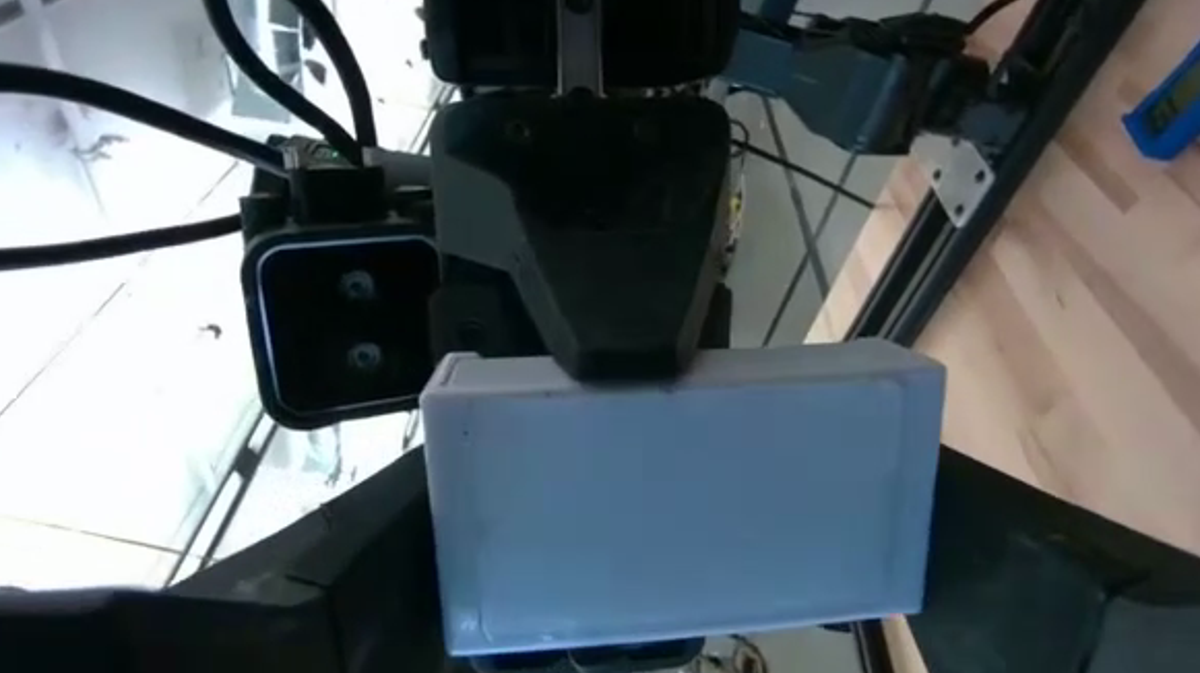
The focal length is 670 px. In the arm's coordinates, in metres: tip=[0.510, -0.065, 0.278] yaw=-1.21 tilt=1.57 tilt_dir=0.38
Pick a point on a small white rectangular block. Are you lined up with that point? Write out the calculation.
Small white rectangular block: at (699, 506)
Spot straight below the gripper: right of the image
Gap right in the image ≈ 0.010 m (measured in the arm's xy plane; from this camera angle, the point appears left of the landing spot)
Gap up in the image ≈ -0.030 m
Image right, in the arm's axes = (cos(yaw), sin(yaw)) = (cos(-1.21), sin(-1.21)) = (0.353, -0.936)
Image up, in the arm's axes = (-sin(yaw), cos(yaw)) = (0.936, 0.353)
Move = gap right · image right + gap up · image up = 0.010 · (0.353, -0.936) + (-0.030) · (0.936, 0.353) = (-0.025, -0.020) m
Target = tip + move = (0.510, -0.065) + (-0.025, -0.020) = (0.485, -0.085) m
Length of the move = √((-0.025)² + (-0.020)²) = 0.032 m
Lined up (within 0.02 m)? 0.032 ≥ 0.02, so no
